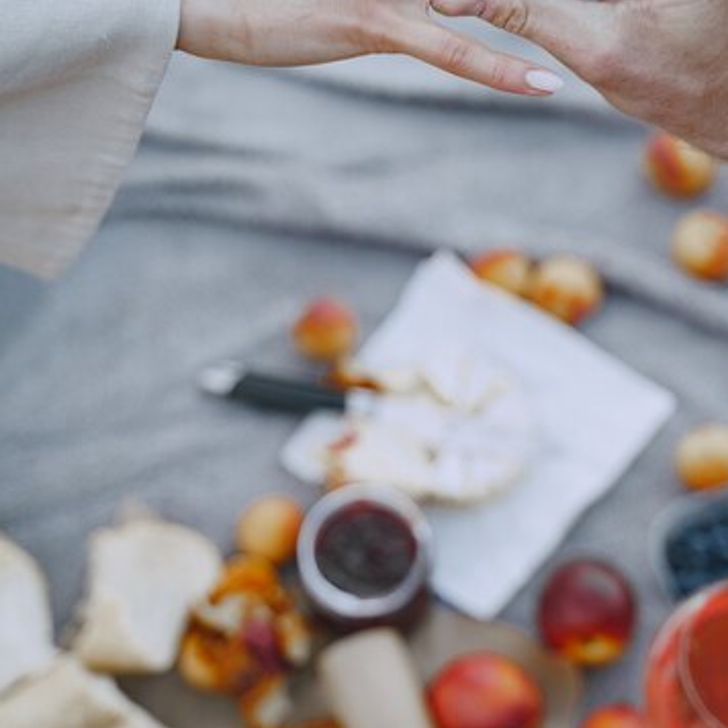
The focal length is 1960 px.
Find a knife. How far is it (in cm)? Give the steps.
Position in the image: (268, 389)
Opposite edges: (199, 377), (344, 403)
Span in the image = √((344 − 199)² + (403 − 377)²) = 147 px
Real span ≈ 8.8 cm
Depth = focal length × real span ÷ span in the image = 1960 × 8.8 ÷ 147 = 117.3 cm
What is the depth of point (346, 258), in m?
1.244
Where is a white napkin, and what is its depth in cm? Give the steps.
Position in the image: (561, 412)
Opposite edges: (446, 252), (544, 555)
Span in the image = √((544 − 446)² + (555 − 252)²) = 318 px
Real span ≈ 19.1 cm
Depth = focal length × real span ÷ span in the image = 1960 × 19.1 ÷ 318 = 117.7 cm
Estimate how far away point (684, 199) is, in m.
1.249
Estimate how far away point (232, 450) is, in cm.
118.0
